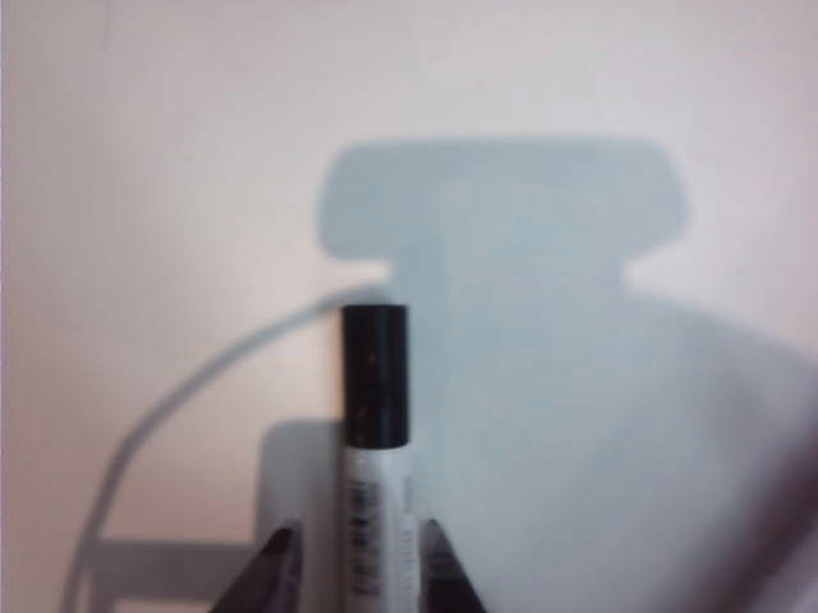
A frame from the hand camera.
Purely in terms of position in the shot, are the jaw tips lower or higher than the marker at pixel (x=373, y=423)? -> lower
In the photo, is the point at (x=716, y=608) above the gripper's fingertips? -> no
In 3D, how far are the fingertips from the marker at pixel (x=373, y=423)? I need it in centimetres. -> 3.0 centimetres
